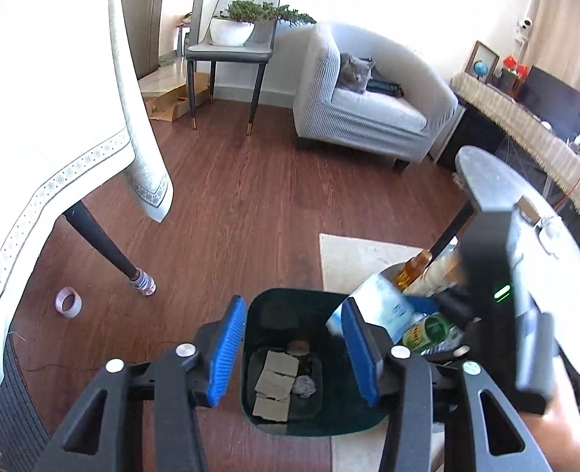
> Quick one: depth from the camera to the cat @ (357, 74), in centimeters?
approx. 82.6 centimeters
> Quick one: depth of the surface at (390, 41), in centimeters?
approx. 108.0 centimeters
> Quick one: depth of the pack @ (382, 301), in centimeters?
approx. 21.5 centimeters
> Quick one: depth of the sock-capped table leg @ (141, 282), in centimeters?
approx. 55.8 centimeters
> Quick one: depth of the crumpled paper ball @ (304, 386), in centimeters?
approx. 50.2 centimeters
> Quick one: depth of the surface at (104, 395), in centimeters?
approx. 5.2 centimeters
